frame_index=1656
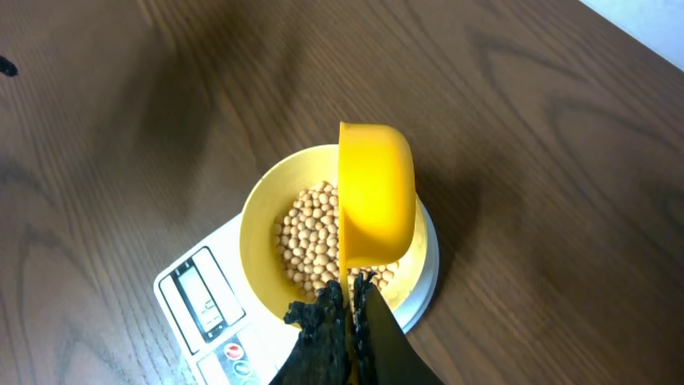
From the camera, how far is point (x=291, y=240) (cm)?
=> around 24.8 cm
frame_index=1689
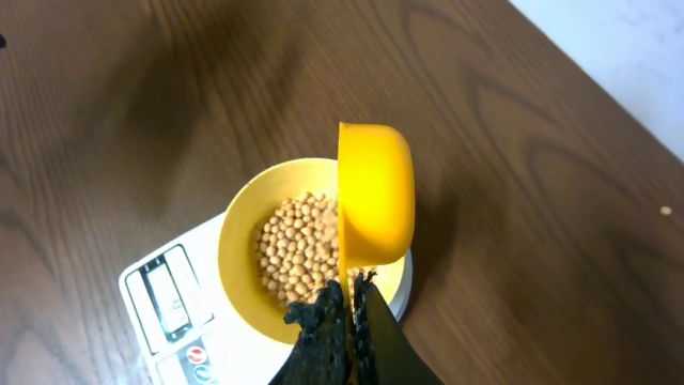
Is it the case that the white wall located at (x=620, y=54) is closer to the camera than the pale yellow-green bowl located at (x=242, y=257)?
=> no
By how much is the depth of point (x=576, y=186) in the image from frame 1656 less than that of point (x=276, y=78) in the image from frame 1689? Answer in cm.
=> 7.2 cm
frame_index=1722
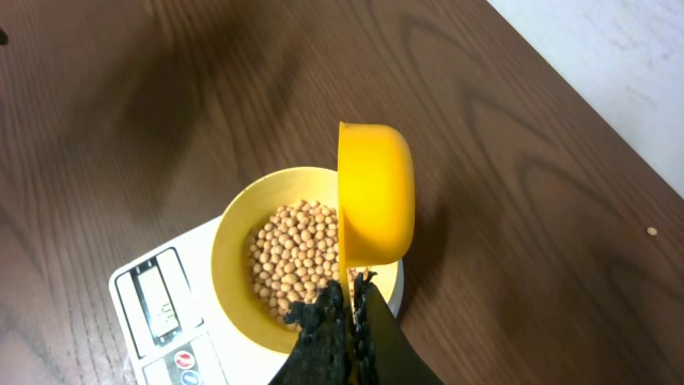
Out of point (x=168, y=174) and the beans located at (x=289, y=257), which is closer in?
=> the beans located at (x=289, y=257)
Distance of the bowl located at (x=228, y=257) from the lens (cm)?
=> around 23.3 cm
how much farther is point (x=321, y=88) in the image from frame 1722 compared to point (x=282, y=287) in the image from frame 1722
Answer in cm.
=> around 11.9 cm
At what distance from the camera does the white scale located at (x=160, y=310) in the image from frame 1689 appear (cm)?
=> around 26.9 cm
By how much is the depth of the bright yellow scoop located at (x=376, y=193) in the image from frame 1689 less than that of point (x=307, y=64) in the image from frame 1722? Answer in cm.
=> 26.1 cm
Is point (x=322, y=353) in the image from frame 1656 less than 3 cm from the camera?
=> no
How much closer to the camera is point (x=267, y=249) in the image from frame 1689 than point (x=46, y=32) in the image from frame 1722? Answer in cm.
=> 13.2 cm
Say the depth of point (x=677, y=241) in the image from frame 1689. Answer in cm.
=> around 29.8 cm
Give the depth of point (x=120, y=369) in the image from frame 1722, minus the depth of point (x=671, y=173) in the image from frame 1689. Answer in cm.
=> -5.0 cm
